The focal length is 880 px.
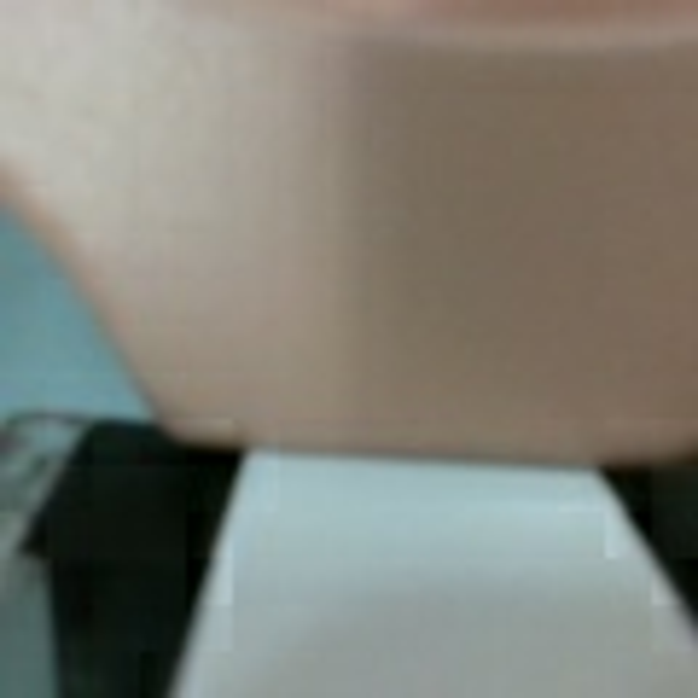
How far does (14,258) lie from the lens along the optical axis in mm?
217

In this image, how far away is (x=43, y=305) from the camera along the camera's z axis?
0.221m
